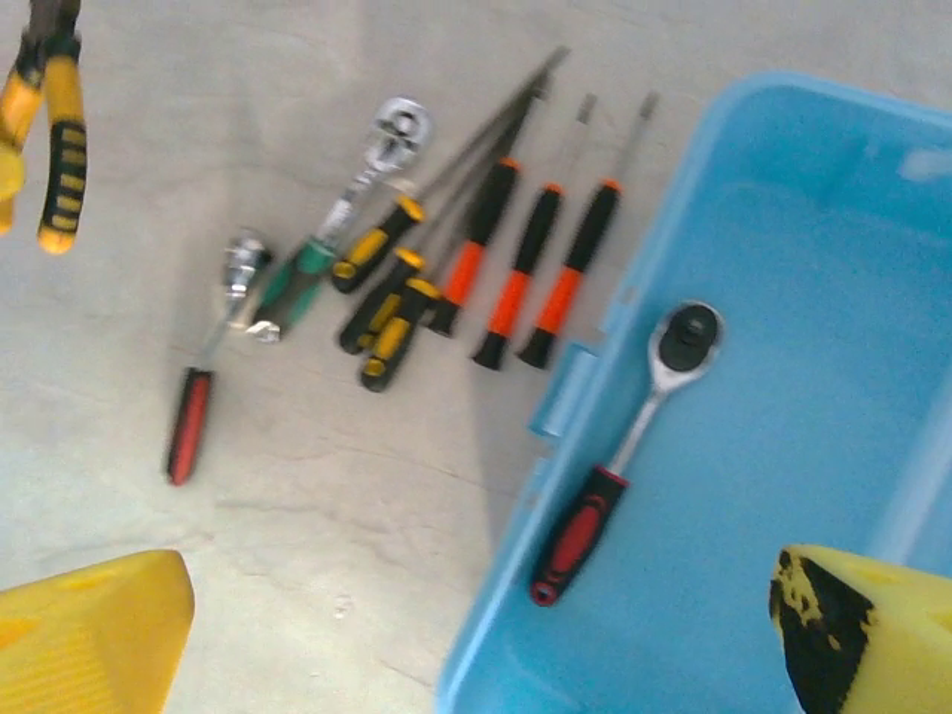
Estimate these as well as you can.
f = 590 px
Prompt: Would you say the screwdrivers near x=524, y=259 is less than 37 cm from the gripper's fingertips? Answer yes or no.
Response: Yes

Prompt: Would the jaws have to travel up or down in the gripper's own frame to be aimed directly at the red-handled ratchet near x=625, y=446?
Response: Down

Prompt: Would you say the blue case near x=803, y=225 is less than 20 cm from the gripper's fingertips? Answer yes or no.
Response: No

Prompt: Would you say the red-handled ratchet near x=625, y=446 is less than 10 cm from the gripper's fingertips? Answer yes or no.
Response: No

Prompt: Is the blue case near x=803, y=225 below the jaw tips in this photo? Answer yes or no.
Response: No

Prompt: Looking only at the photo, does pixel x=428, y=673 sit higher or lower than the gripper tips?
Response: Lower

